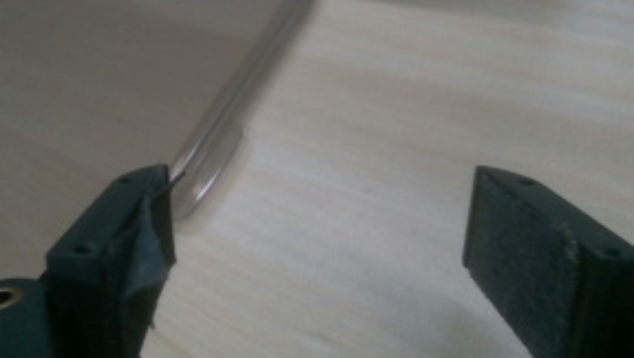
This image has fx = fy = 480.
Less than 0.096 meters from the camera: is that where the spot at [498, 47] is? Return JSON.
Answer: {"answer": false}
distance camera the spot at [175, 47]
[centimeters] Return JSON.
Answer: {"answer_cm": 21.4}
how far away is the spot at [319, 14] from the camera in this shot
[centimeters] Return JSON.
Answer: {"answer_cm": 20.4}
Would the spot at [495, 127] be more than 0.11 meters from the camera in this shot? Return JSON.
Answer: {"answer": true}
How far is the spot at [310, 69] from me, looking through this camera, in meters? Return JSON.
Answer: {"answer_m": 0.191}
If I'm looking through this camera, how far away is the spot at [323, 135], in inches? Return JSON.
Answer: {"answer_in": 6.9}
